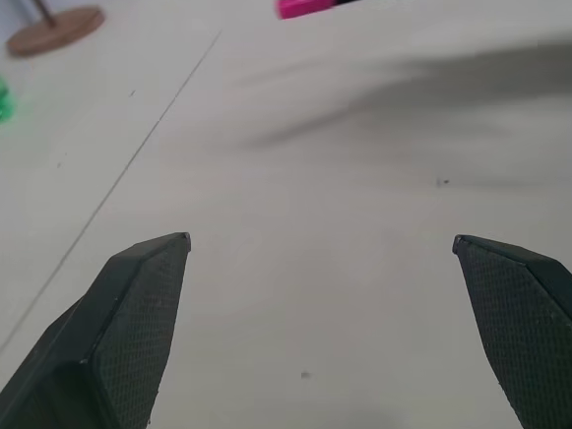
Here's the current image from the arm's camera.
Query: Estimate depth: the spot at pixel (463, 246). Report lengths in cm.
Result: 9.8
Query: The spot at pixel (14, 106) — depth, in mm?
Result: 404
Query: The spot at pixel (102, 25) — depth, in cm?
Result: 55.8
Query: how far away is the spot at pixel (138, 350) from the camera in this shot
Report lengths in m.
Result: 0.069
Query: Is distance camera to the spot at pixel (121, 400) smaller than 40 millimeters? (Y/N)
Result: N
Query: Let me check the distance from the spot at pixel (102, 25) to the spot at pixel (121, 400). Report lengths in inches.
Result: 24.8
